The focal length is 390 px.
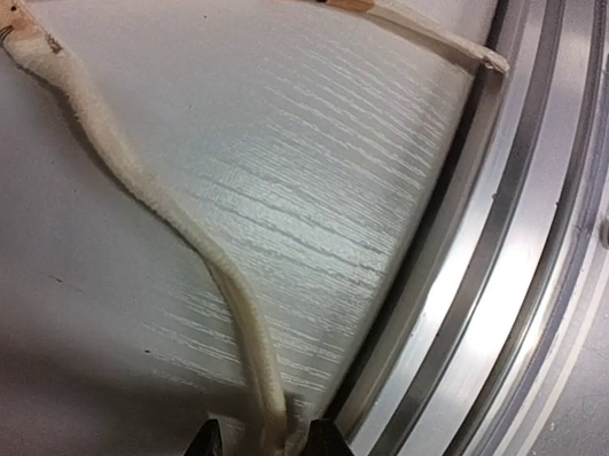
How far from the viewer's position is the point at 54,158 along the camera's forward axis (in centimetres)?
7.5

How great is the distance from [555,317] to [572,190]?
0.045m

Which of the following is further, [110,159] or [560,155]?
[560,155]

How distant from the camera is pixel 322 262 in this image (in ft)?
0.323

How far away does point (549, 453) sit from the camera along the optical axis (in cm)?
12.9

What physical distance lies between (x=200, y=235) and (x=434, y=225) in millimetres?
63

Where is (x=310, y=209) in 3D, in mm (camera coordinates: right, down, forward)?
(1, -5, 96)

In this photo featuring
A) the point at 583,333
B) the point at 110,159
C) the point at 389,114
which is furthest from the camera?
the point at 583,333

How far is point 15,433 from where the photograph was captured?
0.246ft

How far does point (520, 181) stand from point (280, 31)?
0.081m

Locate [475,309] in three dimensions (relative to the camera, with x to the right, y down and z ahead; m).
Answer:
(0.050, 0.023, 0.104)

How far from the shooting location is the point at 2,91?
0.069m

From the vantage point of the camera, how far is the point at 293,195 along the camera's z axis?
9.4 centimetres

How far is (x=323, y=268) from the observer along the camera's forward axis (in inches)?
3.88

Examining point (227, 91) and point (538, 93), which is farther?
point (538, 93)

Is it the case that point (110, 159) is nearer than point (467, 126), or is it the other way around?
point (110, 159)

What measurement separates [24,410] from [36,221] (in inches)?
2.02

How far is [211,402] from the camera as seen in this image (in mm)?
92

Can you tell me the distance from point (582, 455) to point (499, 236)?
148 millimetres

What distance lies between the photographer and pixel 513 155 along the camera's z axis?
0.106 m

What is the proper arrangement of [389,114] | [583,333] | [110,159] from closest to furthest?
1. [110,159]
2. [389,114]
3. [583,333]

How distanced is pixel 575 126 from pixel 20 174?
0.559 ft

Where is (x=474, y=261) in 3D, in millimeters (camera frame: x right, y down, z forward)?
(49, 9, 105)
